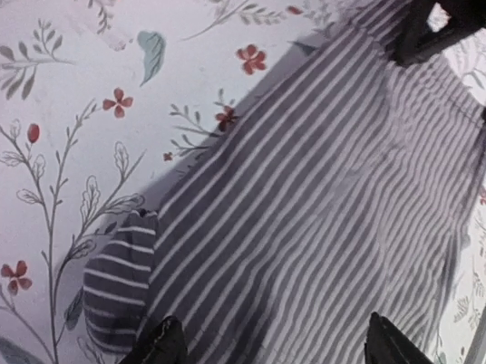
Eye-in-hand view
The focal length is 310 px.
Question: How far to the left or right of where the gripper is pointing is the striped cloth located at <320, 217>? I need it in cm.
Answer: Close to 2.1 centimeters to the right.

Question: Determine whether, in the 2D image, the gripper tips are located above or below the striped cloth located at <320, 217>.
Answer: The gripper tips appear below the striped cloth located at <320, 217> in the 2D image.

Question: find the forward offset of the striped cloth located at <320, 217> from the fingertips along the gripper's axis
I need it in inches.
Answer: About 2.3 inches along the axis.

